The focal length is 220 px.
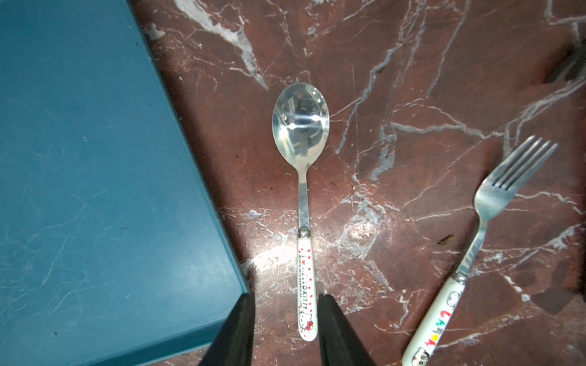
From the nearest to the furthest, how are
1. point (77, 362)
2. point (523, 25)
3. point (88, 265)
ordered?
point (523, 25), point (88, 265), point (77, 362)

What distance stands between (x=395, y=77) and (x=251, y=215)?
0.13m

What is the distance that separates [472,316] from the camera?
0.18 m

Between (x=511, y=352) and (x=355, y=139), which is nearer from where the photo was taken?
(x=355, y=139)

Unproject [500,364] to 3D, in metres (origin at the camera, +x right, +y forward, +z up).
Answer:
(0.171, 0.186, -0.140)

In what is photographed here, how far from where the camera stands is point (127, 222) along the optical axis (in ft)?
0.52

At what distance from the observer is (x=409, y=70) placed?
14.2 centimetres

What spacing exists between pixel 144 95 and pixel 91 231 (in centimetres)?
10.6

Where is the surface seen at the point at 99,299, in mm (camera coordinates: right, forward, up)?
(-159, 172, -90)

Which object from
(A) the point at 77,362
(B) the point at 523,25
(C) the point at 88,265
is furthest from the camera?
(A) the point at 77,362

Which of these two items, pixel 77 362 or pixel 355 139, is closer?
pixel 355 139

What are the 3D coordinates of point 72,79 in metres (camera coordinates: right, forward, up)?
(-0.148, 0.140, 0.065)

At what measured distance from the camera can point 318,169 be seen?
0.511ft

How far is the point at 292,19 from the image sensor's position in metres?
0.14

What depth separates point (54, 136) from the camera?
0.479 feet

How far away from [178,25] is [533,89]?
9.11 inches

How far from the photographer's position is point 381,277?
17.2 cm

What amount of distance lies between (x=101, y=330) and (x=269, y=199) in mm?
182

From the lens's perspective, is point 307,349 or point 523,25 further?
point 307,349

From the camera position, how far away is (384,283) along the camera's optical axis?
173 millimetres

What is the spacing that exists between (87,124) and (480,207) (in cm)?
28.1

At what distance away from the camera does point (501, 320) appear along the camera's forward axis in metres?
0.18

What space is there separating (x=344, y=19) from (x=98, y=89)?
0.17m
